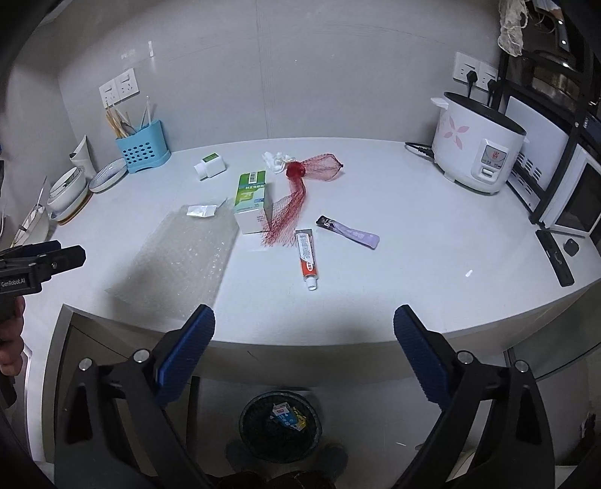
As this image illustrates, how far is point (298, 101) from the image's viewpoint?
1.731 feet

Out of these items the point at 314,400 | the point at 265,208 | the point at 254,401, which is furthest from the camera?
the point at 314,400

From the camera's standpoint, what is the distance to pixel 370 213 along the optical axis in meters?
0.398

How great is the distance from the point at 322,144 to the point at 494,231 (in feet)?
1.565

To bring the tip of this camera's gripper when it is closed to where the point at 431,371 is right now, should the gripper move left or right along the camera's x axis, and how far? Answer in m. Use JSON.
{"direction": "right", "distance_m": 0.045}

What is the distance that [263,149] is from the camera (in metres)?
0.573

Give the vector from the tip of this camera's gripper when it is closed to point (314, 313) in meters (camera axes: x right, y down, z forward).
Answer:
(0.010, 0.048, 0.152)

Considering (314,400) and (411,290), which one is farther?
(314,400)

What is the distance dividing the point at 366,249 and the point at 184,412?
3.348 ft

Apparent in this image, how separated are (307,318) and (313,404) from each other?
84.5 centimetres

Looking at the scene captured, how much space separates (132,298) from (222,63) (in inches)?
22.56

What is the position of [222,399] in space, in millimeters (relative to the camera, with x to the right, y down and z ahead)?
(-391, 721, 859)

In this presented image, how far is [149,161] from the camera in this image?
1.825ft

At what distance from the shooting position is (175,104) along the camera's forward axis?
49.9cm

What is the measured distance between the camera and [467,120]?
34.6 centimetres

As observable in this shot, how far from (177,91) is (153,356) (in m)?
0.693

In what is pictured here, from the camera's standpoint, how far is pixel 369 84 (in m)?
0.480

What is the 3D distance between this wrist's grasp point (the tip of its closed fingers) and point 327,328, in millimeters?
155

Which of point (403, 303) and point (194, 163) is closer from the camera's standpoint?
point (403, 303)

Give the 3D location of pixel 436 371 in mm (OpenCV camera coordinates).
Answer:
(46, 44, 63)

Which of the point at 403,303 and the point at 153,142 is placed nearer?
the point at 403,303

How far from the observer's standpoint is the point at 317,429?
596 mm

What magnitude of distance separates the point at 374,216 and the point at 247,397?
0.972 m

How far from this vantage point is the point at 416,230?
0.369 meters

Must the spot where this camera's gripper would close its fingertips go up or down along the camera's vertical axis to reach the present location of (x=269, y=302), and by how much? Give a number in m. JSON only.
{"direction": "down", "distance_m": 0.038}

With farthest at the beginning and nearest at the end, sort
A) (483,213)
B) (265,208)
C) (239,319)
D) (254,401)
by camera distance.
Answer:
(254,401)
(483,213)
(265,208)
(239,319)

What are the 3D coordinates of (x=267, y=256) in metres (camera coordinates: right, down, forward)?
(-0.057, 0.016, 0.341)
